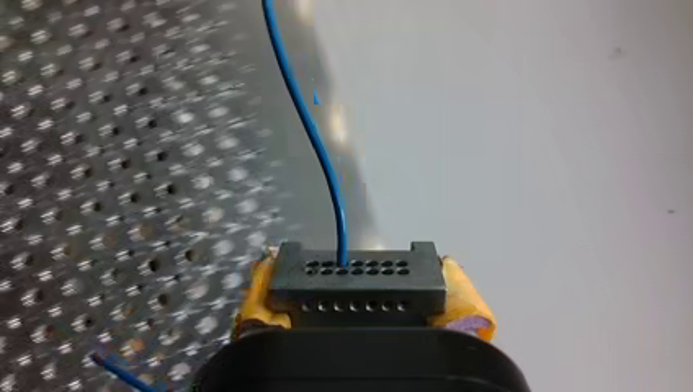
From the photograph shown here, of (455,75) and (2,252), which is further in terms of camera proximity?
(455,75)

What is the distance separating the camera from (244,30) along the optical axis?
0.989 feet

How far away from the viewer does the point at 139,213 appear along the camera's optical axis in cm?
27.6

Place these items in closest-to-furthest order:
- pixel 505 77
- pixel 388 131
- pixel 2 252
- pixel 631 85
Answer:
pixel 2 252
pixel 388 131
pixel 505 77
pixel 631 85

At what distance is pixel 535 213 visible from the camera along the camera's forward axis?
13.37 inches

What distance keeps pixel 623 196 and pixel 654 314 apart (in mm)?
87

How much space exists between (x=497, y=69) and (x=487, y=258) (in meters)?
0.132

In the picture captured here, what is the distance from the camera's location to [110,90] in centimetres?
28.0

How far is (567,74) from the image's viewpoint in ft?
1.167

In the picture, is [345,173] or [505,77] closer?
[345,173]

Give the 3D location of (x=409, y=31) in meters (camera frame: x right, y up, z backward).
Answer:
(0.041, 0.119, -0.331)

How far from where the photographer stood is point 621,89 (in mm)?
365

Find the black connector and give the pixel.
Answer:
(358,283)

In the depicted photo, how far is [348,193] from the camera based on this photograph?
12.11 inches

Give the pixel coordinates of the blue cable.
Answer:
(321, 152)

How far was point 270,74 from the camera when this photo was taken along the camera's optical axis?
0.302 metres

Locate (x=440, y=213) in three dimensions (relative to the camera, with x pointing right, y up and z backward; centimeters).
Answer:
(6.1, -0.2, -32.5)

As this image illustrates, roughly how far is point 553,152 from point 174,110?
25.3cm

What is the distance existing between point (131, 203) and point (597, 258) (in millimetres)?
306
